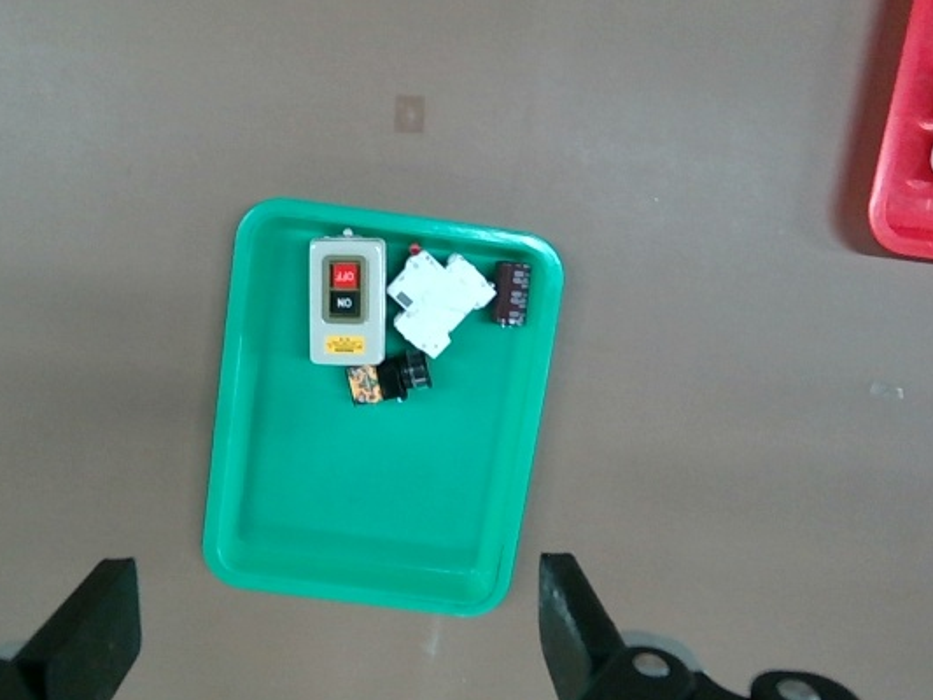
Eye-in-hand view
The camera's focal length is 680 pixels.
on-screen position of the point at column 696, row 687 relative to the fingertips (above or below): below
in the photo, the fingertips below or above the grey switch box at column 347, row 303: below
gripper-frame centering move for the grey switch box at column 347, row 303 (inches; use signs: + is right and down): [-0.8, -1.5]
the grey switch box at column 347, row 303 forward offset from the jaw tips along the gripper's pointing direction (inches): 14.2
